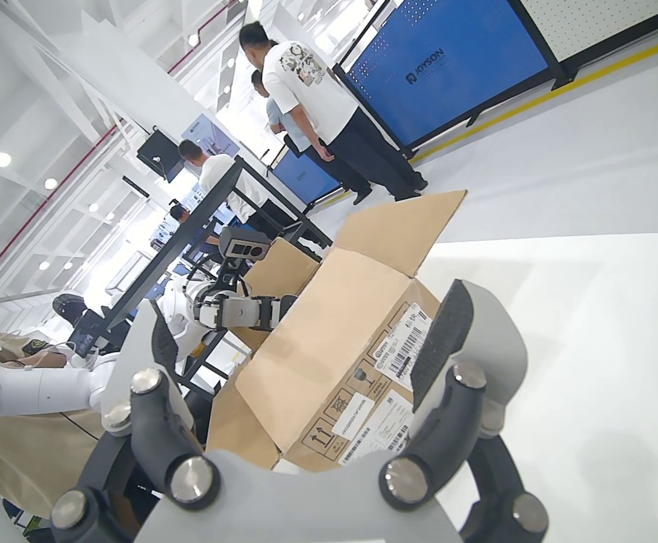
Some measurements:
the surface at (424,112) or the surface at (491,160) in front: The surface at (491,160)
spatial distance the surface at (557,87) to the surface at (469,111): 65 cm
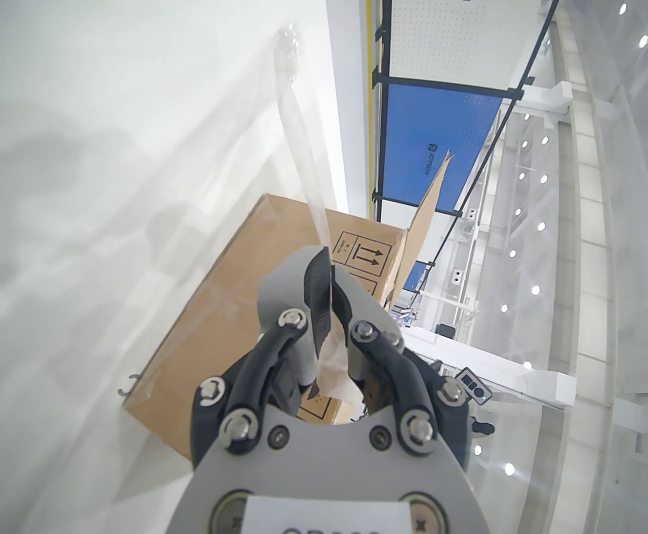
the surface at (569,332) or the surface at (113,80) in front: The surface at (113,80)
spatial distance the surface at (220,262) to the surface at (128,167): 11 cm
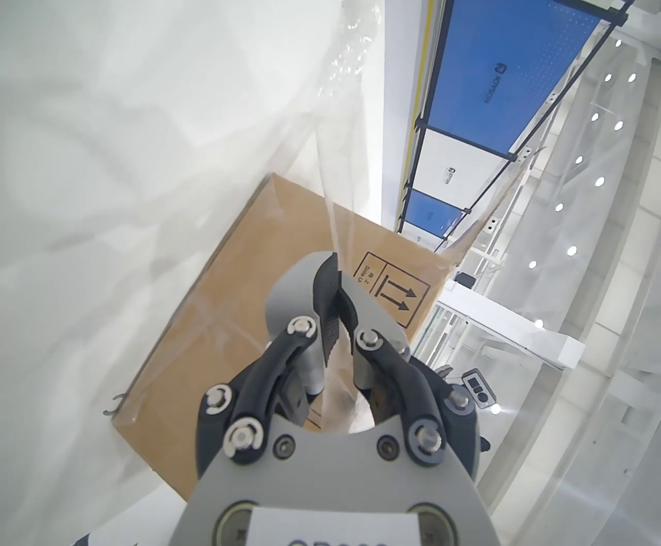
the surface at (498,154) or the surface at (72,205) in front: The surface at (72,205)
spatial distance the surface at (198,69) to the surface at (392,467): 18 cm
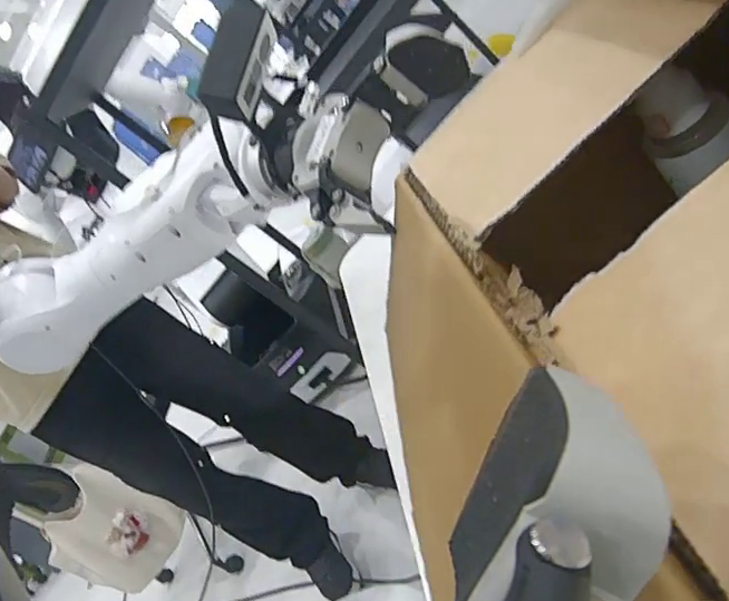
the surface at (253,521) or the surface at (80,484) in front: The surface at (253,521)
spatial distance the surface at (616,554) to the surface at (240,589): 157 cm
